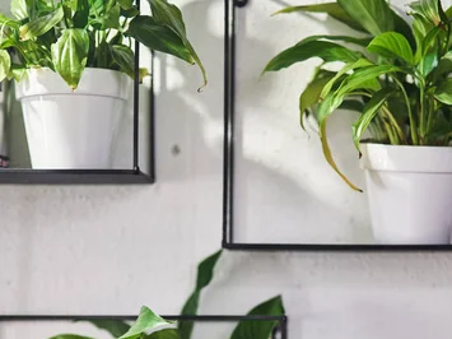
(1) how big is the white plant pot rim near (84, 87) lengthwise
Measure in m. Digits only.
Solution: 0.12
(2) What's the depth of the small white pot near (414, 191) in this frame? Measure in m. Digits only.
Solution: 1.55
